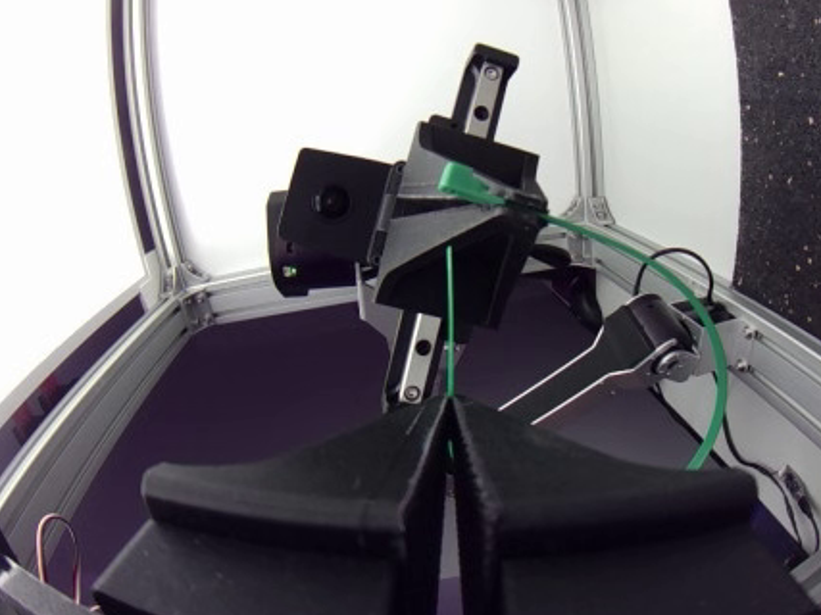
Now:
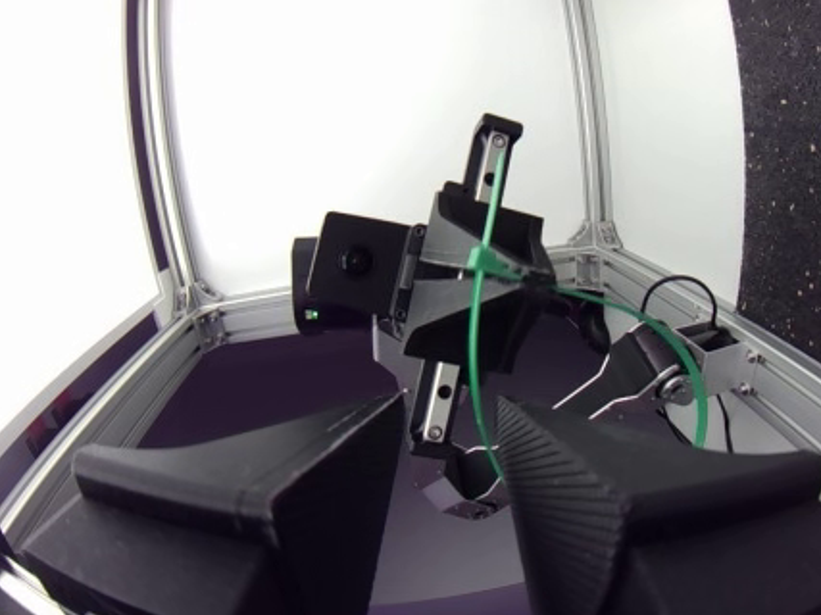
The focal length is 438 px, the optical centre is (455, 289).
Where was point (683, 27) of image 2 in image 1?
[677, 0]
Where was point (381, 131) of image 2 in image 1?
[369, 106]
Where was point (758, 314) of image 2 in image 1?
[755, 289]
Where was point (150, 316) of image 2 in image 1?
[136, 298]
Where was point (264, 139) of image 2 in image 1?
[250, 115]
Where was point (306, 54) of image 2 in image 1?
[293, 30]
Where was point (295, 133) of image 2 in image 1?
[281, 109]
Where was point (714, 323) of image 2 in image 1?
[710, 298]
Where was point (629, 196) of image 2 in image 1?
[622, 171]
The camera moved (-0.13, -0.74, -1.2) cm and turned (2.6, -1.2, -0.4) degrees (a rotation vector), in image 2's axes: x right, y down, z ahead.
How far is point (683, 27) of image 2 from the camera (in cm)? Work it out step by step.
Match in image 1: (677, 0)
Lens distortion: too large to triangulate
Depth by eye ≈ 41.3 cm
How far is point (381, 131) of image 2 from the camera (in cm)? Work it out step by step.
Match in image 1: (369, 106)
Lens distortion: too large to triangulate
Depth by eye ≈ 67.9 cm
